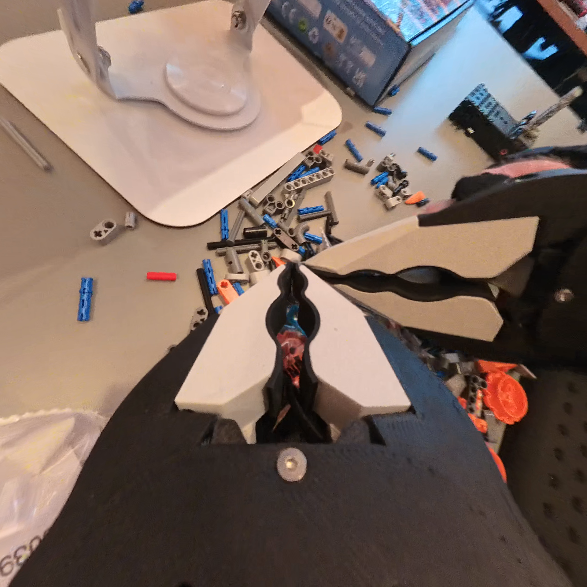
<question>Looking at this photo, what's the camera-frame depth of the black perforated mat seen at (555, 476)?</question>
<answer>18.1 centimeters</answer>
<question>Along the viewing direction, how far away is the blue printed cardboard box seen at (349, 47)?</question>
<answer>24.6 centimeters</answer>
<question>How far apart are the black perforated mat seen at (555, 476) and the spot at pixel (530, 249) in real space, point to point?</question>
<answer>20.0 centimeters</answer>
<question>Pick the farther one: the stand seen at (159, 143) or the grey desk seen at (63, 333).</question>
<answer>The stand</answer>
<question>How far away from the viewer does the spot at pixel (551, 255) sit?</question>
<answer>9.7 centimeters</answer>
